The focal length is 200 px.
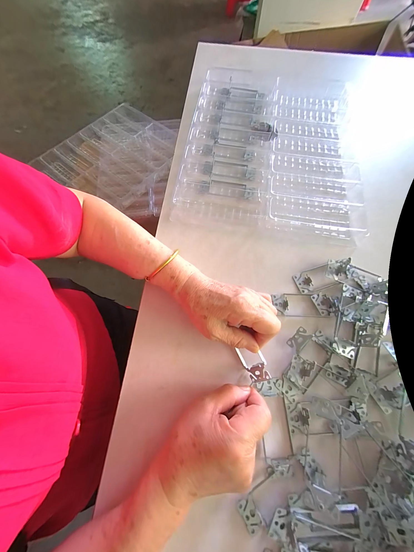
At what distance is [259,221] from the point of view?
1.206ft

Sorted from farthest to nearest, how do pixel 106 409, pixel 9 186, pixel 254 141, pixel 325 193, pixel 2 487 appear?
pixel 254 141 → pixel 325 193 → pixel 106 409 → pixel 9 186 → pixel 2 487

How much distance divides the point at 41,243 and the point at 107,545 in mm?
312

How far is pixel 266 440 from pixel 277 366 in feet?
0.296

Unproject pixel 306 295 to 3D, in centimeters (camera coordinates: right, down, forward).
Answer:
(15.7, 3.1, 32.3)

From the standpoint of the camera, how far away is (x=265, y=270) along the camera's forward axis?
34.3 cm

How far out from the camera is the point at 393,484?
0.222m

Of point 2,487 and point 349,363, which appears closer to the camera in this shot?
point 2,487

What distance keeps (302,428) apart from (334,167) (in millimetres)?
462

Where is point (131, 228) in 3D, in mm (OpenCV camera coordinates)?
(-111, -69, 298)

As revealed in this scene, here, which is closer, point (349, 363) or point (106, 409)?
point (349, 363)

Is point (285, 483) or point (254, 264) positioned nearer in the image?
point (285, 483)

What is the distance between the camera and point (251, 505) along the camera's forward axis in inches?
9.16

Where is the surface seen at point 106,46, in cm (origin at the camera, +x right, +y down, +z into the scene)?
(-93.3, -212.5, 188.6)

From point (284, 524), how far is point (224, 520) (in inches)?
2.57

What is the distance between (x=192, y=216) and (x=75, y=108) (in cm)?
189.4

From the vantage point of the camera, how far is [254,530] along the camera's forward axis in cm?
22.6

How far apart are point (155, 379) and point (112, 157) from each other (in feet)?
2.319

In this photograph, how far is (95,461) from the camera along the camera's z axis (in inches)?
12.20

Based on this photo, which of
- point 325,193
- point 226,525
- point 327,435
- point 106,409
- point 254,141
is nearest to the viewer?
point 226,525

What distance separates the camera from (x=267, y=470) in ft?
0.803

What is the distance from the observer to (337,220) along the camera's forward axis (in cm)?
37.4

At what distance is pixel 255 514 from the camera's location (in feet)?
0.762
